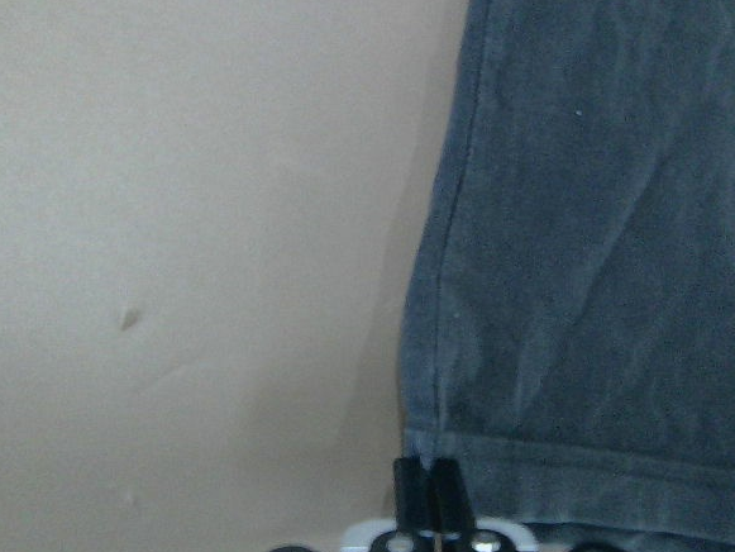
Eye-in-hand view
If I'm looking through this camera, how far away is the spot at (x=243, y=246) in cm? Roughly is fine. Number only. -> 14
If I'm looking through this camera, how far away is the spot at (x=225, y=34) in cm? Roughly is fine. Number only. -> 15
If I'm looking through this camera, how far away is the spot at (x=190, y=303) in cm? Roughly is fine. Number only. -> 13
